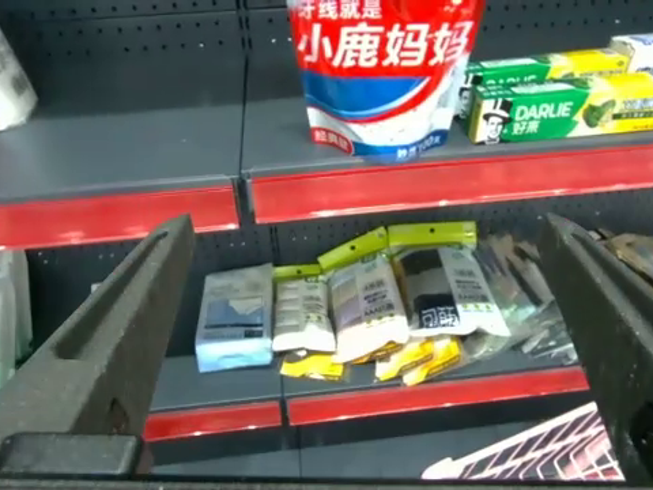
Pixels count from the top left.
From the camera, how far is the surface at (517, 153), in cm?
It's 39.1 centimetres away.
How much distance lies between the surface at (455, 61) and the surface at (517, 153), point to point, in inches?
Just about 4.2 inches.
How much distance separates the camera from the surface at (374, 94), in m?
0.343 metres.
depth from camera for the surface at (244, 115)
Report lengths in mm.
Its depth is about 472 millimetres.
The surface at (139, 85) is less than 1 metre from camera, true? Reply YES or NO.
YES
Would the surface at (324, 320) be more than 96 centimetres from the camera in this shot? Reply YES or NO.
NO
